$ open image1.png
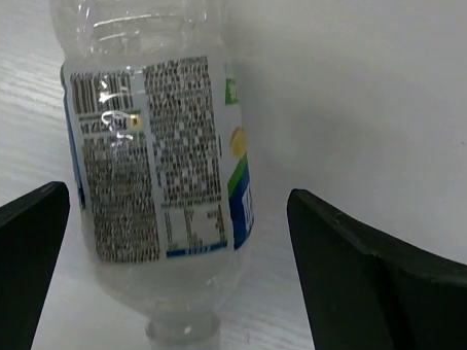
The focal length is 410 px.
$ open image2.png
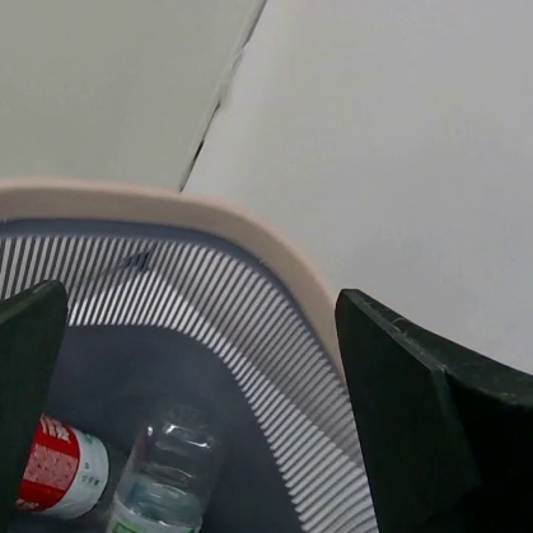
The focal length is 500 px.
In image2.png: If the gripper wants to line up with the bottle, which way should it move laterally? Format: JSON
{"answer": "left"}
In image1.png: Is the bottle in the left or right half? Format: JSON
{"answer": "left"}
